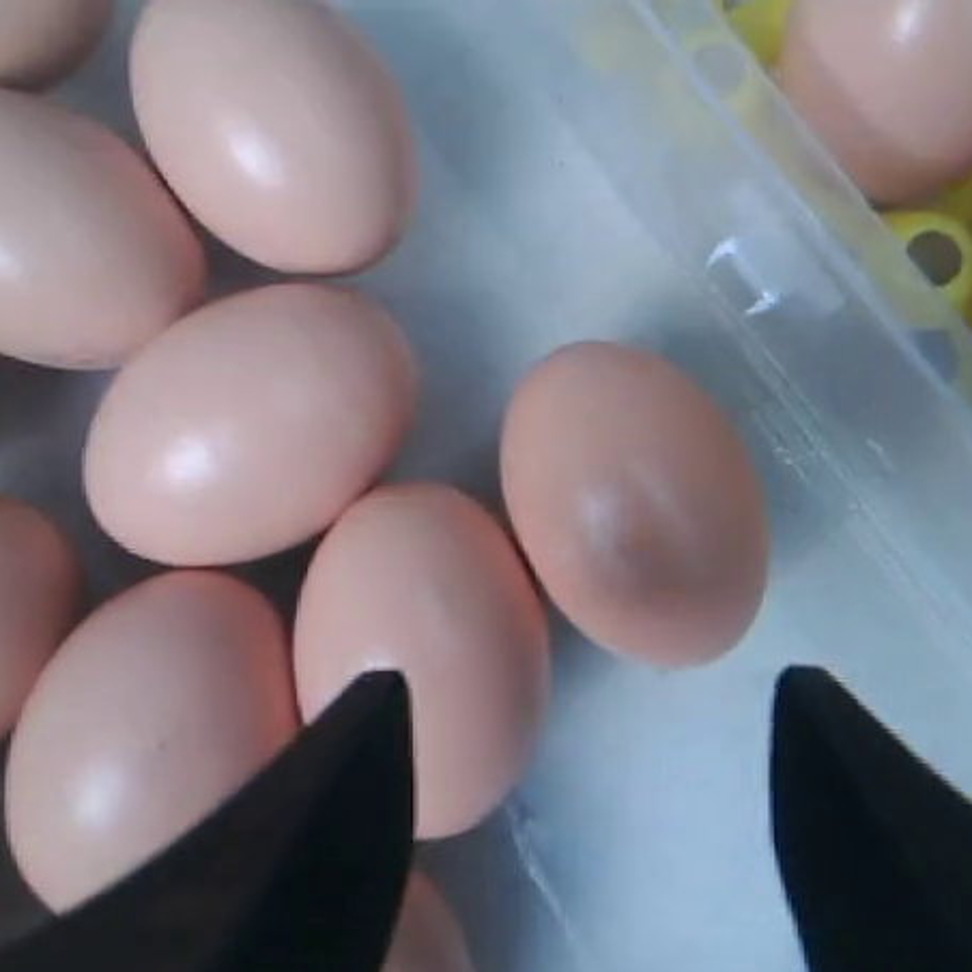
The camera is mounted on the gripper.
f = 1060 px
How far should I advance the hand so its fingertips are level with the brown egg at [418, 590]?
4.2 centimeters
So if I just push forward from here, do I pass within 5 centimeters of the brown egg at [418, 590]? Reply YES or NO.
YES
